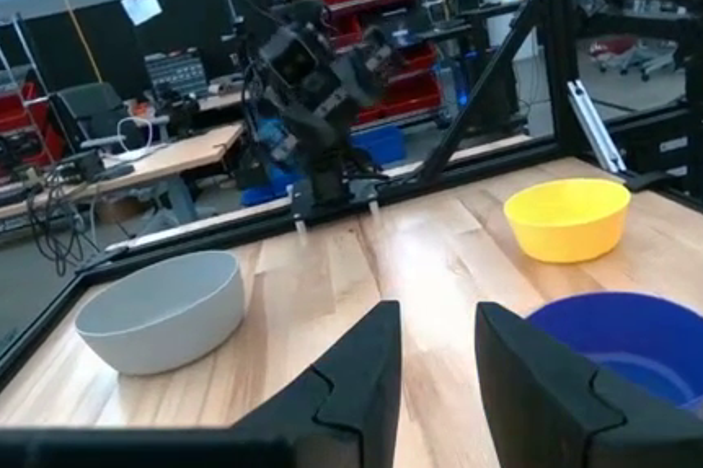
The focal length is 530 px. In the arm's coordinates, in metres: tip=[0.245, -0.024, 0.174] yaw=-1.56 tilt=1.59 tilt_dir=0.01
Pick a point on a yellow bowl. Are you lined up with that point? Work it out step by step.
Yellow bowl: pixel (563, 232)
Spot straight below the gripper: below the image
Gap right in the image ≈ 0.118 m
Gap up in the image ≈ 0.362 m
Image right, in the arm's axes = (cos(yaw), sin(yaw)) = (cos(-1.56), sin(-1.56)) = (0.011, -1.000)
Image up, in the arm's axes = (-sin(yaw), cos(yaw)) = (1.000, 0.011)
Move = gap right × image right + gap up × image up = 0.118 × (0.011, -1.000) + 0.362 × (1.000, 0.011) = (0.363, -0.114) m
Goal = tip + move = (0.245, -0.024) + (0.363, -0.114) = (0.608, -0.138) m
Length of the move = √(0.363² + (-0.114)²) = 0.380 m
Lined up (within 0.02 m)? 0.380 ≥ 0.02, so no
